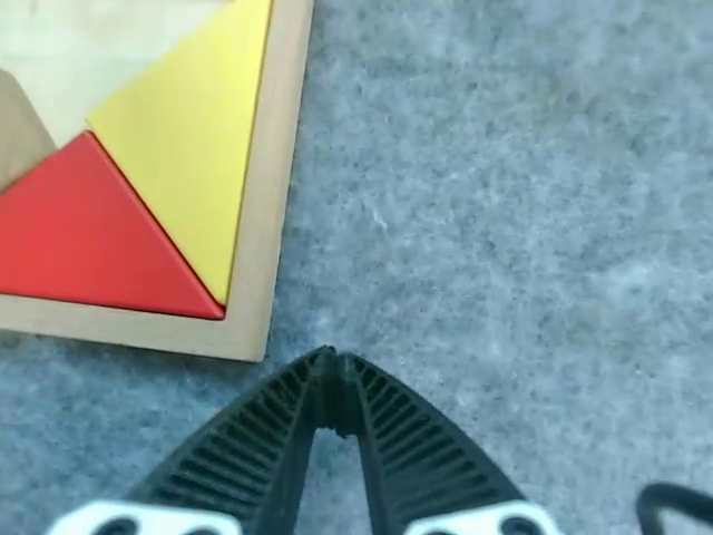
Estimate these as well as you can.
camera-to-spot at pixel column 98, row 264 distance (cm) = 13.6
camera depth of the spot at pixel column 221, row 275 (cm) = 13.3
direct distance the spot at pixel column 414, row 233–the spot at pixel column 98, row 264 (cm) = 8.6
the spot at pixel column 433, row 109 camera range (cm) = 14.4
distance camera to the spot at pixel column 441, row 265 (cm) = 13.8
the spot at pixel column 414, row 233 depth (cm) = 13.9
